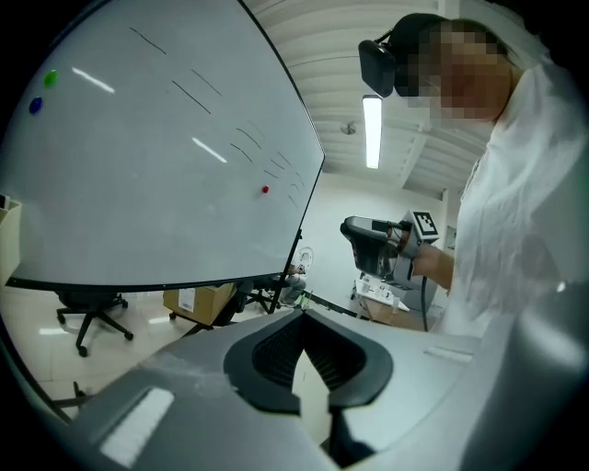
Input: Which is nearest the camera out of the point at (351, 161) and the point at (265, 205)?
Output: The point at (265, 205)
Input: So how far is the point at (265, 205) from the point at (363, 177)?
Output: 2940 millimeters
Input: I'm trying to tell which is farther from the camera, the point at (271, 144) or the point at (210, 224).
Output: The point at (271, 144)
Input: Looking at this photo, is the point at (374, 167) or the point at (263, 260) farther from where the picture was taken?
Output: The point at (374, 167)
Input: So how far is the point at (374, 167) from the point at (263, 260)?
Output: 2227 millimeters
